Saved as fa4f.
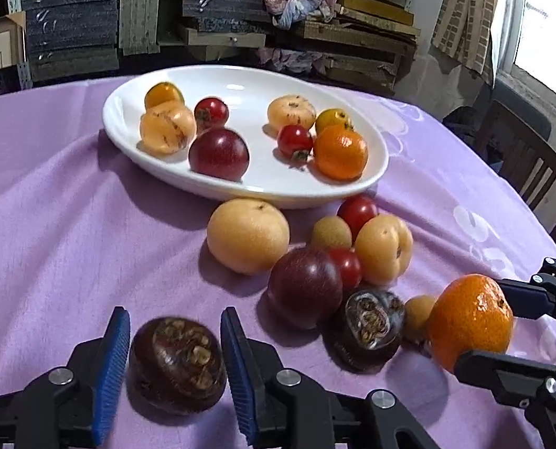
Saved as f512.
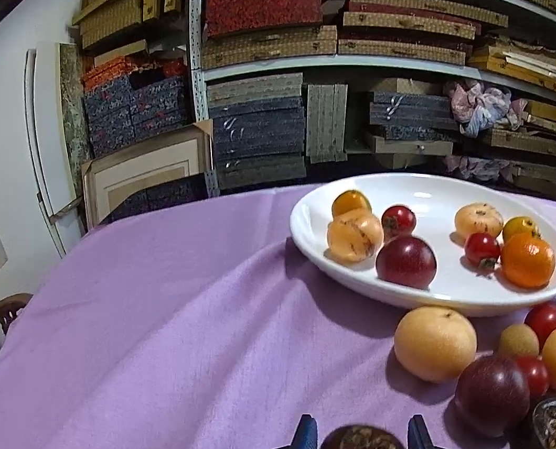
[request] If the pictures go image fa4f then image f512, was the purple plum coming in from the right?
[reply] No
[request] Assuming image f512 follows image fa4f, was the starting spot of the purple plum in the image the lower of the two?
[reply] No
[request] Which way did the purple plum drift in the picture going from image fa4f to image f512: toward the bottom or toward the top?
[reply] Toward the bottom
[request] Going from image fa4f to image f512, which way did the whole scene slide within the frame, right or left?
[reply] Right
